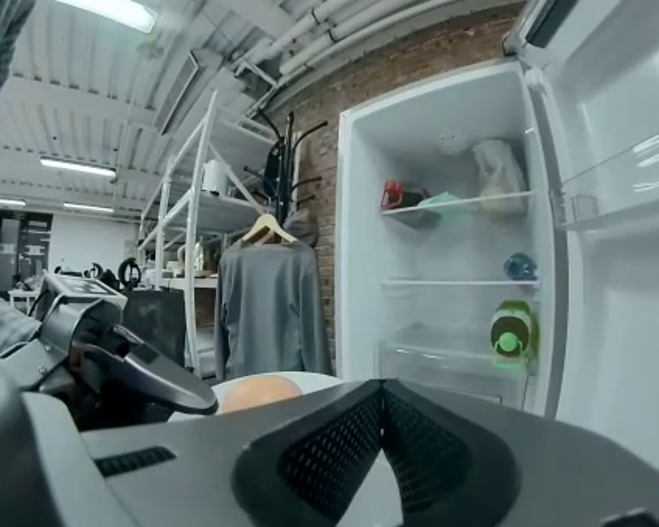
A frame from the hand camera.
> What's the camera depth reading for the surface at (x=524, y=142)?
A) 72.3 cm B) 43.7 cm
B)
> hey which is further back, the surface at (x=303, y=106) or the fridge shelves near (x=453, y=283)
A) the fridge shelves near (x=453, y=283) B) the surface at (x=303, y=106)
B)
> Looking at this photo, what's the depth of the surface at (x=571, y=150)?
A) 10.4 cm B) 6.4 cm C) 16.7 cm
C)
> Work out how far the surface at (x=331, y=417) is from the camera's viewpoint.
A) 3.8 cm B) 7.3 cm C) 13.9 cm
B)
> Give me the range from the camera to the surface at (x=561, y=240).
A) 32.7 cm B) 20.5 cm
B)
